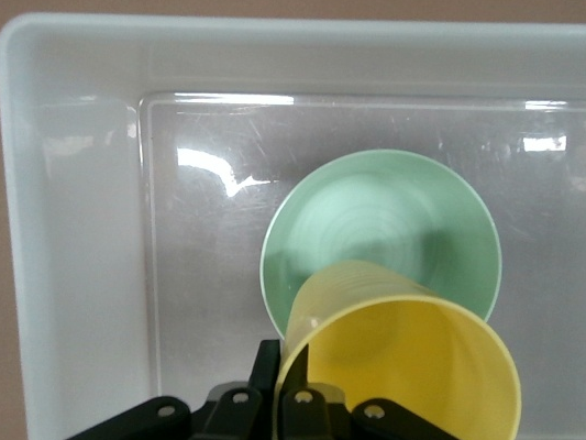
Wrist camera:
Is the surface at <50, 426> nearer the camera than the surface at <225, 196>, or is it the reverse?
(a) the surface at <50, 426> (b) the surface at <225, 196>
a

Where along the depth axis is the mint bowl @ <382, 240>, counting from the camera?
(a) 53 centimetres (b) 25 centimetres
b

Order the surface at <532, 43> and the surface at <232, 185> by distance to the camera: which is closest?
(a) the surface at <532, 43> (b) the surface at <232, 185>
a

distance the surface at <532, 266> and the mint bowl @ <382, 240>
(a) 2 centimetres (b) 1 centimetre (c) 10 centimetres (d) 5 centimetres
c

